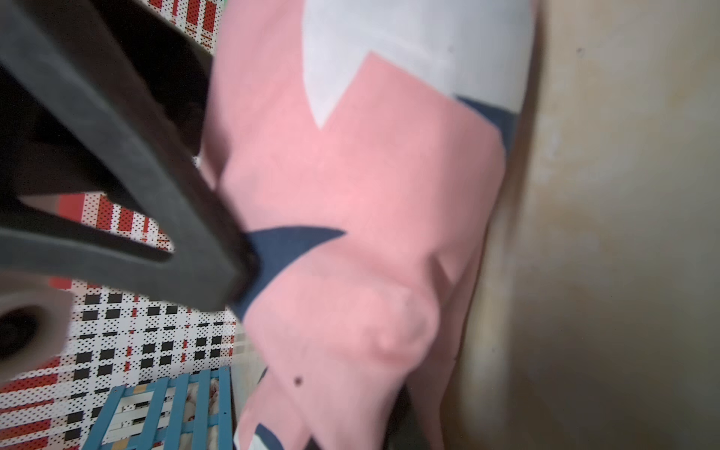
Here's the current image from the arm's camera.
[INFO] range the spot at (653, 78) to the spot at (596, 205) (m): 0.032
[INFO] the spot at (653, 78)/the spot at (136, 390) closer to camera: spot at (653, 78)
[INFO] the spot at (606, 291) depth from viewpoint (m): 0.069
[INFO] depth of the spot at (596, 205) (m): 0.071
